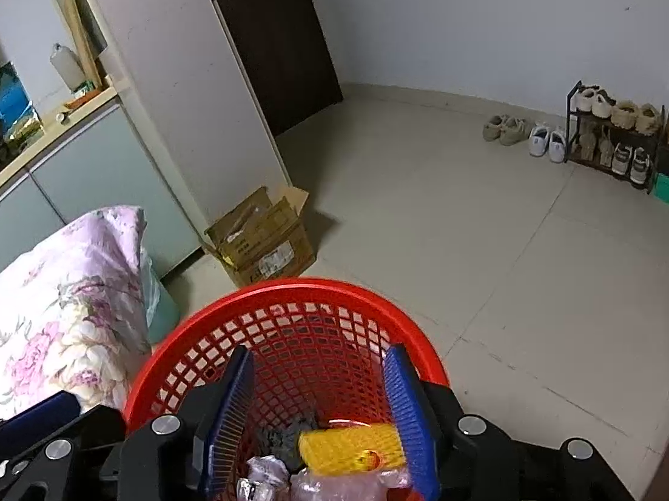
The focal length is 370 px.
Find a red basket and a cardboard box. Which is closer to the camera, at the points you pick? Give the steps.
Red basket: at (318, 338), depth ~ 27.5 cm
Cardboard box: at (261, 242), depth ~ 109.9 cm
Depths: 27.5 < 109.9
Answer: red basket
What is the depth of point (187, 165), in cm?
101.6
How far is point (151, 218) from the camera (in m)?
1.27
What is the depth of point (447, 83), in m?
1.73
